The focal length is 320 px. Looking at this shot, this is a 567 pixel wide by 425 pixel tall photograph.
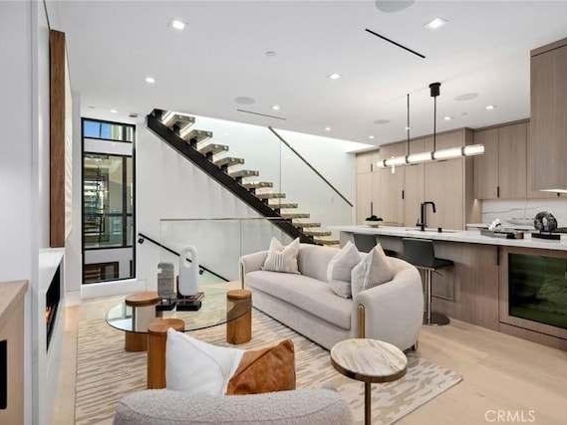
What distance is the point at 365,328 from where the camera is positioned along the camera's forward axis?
2473 mm

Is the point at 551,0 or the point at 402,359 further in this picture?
the point at 551,0

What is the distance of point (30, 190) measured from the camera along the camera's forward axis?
4.79 ft

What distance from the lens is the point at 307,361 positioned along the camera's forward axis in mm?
2698

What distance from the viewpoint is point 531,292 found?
307 cm

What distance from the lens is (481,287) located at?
342 centimetres

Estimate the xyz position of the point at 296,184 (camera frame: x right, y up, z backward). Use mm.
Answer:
(272, 573, -6651)

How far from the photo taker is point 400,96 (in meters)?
4.12

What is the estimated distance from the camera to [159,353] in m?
2.23

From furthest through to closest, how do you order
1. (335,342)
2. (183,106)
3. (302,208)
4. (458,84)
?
(302,208) > (183,106) > (458,84) > (335,342)

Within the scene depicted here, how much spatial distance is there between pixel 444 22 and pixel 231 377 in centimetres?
283

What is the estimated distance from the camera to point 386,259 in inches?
115

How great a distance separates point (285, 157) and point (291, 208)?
1.03m

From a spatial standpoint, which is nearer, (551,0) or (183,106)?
(551,0)

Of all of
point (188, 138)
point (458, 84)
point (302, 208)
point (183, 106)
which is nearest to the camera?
point (458, 84)

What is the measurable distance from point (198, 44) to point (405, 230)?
3302 mm

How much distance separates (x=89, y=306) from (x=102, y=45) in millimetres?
3224

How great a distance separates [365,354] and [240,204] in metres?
5.10

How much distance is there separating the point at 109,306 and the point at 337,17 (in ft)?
14.0

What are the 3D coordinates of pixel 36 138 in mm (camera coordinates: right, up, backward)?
(-1084, 324, -1464)

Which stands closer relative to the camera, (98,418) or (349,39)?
(98,418)

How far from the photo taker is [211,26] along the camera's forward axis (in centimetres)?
259

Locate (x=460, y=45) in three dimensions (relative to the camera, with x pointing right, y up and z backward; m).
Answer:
(1.56, 1.47, -2.80)
